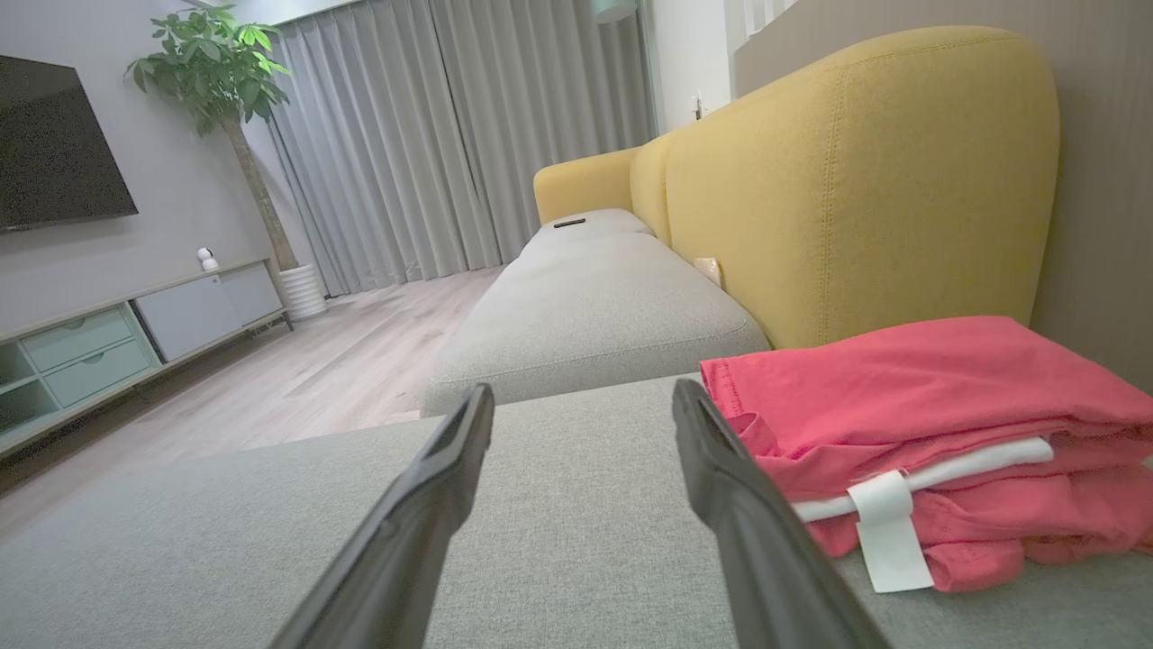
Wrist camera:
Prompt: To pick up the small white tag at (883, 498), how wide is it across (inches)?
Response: 1.0 inches

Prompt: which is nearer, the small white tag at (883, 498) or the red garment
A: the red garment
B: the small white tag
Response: B

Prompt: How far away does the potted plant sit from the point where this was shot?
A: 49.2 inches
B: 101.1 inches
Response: B

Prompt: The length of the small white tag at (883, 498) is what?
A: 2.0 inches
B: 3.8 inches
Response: A

